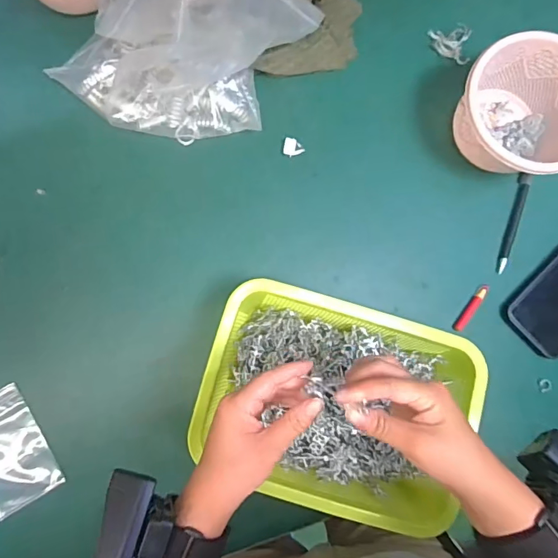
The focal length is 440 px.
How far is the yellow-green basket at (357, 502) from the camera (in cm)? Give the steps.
Opposite edges: (210, 349), (479, 428)
Actual size across the view ≈ 28.8 cm
Apparent size = √((479 - 210)² + (428 - 349)²) = 280 px
Depth = focal length · actual size / apparent size = 440 · 28.8 / 280 = 45.3 cm
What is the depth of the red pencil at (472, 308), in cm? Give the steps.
Opposite edges: (487, 285), (455, 331)
Actual size across the view ≈ 6.5 cm
Apparent size = √((487 - 455)² + (331 - 285)²) = 56 px
Depth = focal length · actual size / apparent size = 440 · 6.5 / 56 = 51.1 cm
